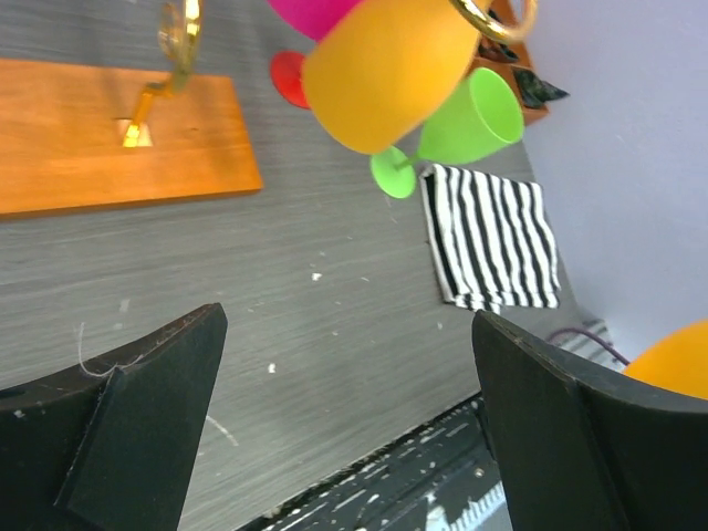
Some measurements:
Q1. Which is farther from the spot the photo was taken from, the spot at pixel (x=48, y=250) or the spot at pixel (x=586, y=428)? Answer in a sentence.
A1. The farther one is the spot at pixel (x=48, y=250).

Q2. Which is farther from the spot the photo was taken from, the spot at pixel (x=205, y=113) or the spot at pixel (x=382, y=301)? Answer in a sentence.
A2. The farther one is the spot at pixel (x=382, y=301).

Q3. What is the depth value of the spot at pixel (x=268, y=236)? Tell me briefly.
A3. 43.8 centimeters from the camera.

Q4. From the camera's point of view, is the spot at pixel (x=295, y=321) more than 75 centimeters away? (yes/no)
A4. no

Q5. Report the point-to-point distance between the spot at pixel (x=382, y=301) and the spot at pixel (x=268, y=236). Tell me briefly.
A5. approx 15.4 centimeters

